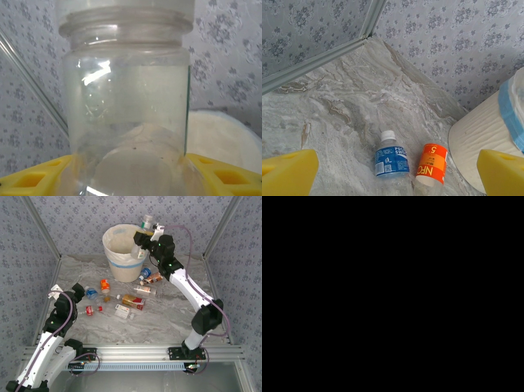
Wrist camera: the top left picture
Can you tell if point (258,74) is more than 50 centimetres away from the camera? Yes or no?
no
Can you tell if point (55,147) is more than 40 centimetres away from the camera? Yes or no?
yes
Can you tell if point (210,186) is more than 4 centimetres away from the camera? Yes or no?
yes
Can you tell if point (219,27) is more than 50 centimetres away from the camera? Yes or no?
no
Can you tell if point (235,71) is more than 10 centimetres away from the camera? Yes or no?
yes
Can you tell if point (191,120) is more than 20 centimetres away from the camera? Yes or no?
yes
